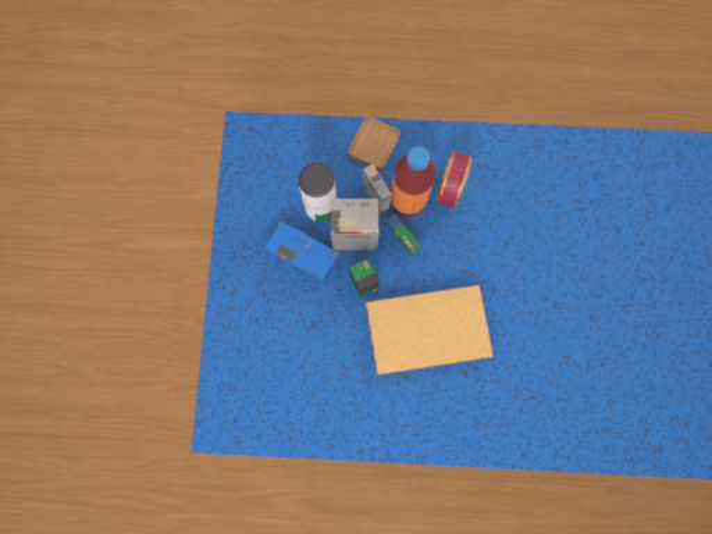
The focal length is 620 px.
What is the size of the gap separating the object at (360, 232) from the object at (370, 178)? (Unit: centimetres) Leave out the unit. 1.2
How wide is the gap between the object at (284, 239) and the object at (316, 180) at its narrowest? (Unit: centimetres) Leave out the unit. 3.2
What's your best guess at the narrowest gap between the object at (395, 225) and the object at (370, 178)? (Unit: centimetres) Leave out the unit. 1.7
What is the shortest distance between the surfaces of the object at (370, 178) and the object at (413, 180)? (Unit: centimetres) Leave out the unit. 0.7
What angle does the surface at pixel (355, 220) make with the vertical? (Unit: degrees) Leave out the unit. 90
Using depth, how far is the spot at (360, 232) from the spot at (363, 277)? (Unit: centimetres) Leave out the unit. 6.8
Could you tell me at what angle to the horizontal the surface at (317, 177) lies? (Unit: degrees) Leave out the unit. 0
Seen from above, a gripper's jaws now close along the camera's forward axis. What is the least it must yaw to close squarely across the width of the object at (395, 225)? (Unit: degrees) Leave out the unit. 52
